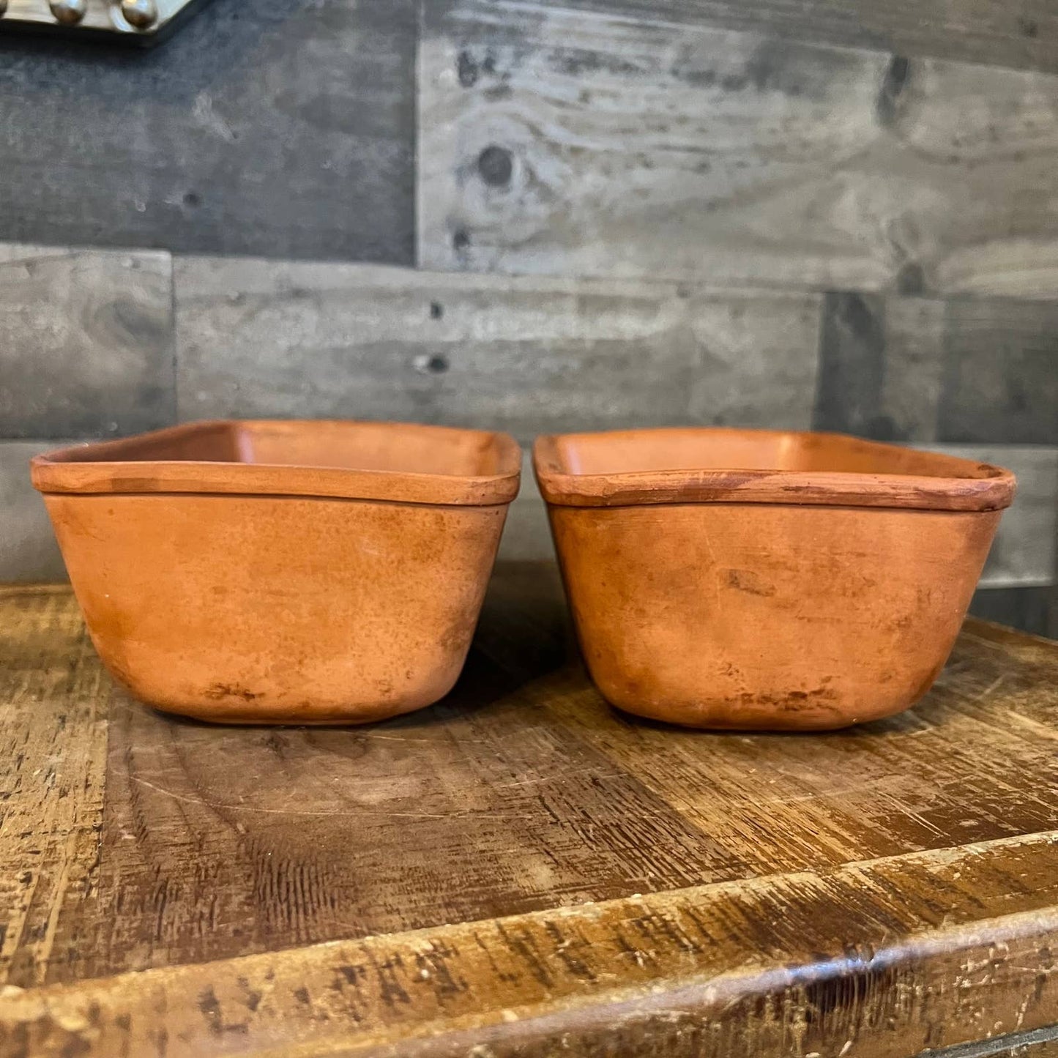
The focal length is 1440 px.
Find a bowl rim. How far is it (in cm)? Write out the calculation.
Pixel: (275, 478)
Opposite edges: (30, 466), (520, 470)
Apparent span = √((520 − 30)² + (470 − 466)²) = 490 px
Actual span ≈ 12.1 cm
Distance from the camera = focal length × actual span / apparent span = 1440 × 12.1 / 490 = 35.6 cm
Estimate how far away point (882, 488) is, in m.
0.358
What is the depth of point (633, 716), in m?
0.399
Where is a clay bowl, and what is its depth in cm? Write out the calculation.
Pixel: (282, 561)
Opposite edges: (66, 561), (493, 556)
Apparent span = √((493 − 66)² + (561 − 556)²) = 427 px
Actual span ≈ 10.7 cm
Distance from the camera = focal length × actual span / apparent span = 1440 × 10.7 / 427 = 36.1 cm
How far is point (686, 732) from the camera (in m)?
0.389
